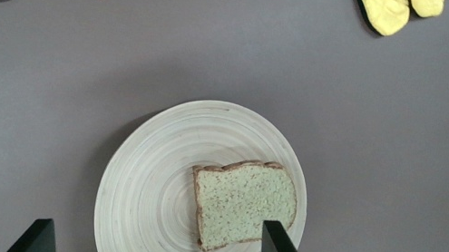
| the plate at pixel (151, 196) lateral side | left |
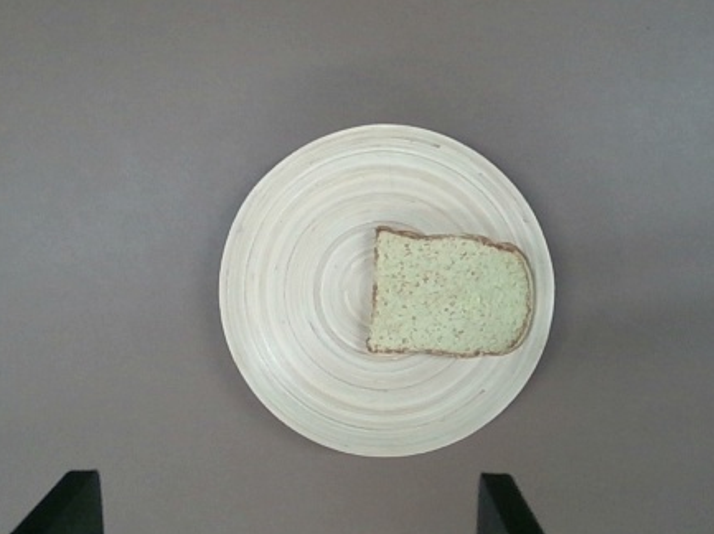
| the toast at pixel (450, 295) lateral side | right |
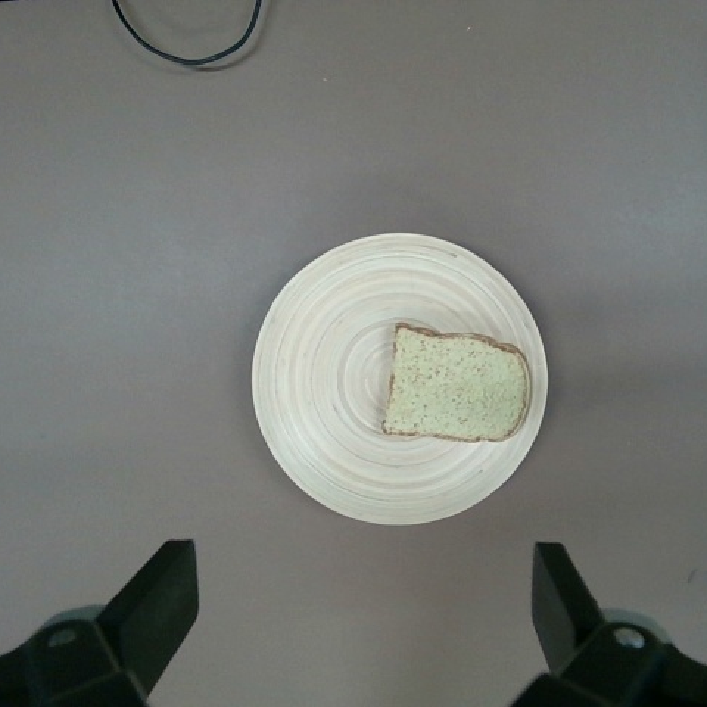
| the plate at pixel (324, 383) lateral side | left |
